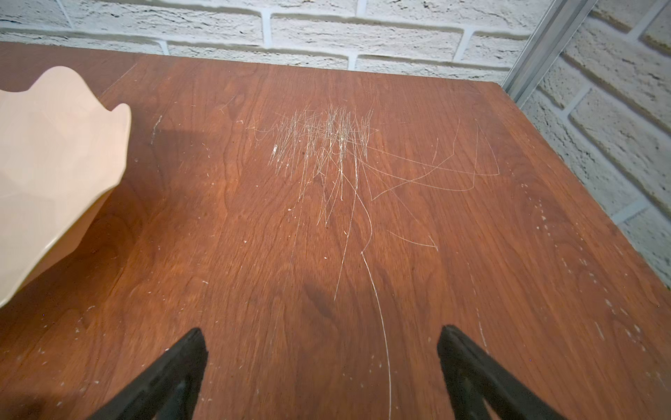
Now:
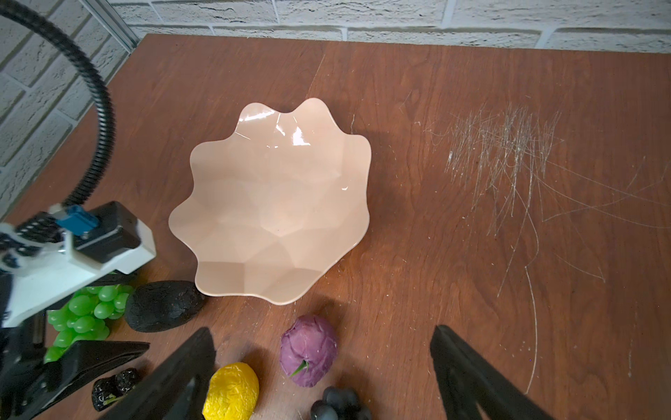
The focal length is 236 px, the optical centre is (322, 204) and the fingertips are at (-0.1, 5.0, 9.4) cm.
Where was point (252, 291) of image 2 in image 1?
out of view
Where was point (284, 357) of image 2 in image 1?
out of view
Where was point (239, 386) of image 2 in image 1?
out of view
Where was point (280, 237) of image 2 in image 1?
out of view
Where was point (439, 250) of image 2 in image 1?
[258, 255]
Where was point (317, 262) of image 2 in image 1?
out of view
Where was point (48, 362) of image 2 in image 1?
out of view
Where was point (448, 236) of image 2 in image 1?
[270, 235]
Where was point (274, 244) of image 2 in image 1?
out of view
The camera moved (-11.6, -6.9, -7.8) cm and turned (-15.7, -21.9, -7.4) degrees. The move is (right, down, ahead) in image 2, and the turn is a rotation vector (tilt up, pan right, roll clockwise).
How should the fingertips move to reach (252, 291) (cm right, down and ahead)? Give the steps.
Same point in image 1: out of view, so can't triangulate
Depth by eye ≈ 25.1 cm
Right of the camera ≈ -7.5 cm
Down from the camera ≈ 8.6 cm
Offset = (right, down, depth) - fingertips = (-7.5, 8.6, 25.1) - (-0.1, 5.0, 9.4) = (-7.4, 3.6, 15.7) cm
Is that point where the fingertips would close? no
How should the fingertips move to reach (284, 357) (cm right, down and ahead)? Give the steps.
Same point in image 1: out of view, so can't triangulate
Depth by eye ≈ 22.9 cm
Right of the camera ≈ -3.7 cm
Down from the camera ≈ 13.9 cm
Offset = (right, down, depth) - fingertips = (-3.7, 13.9, 22.9) - (-0.1, 5.0, 9.4) = (-3.6, 8.9, 13.5) cm
Is that point where the fingertips would close? no
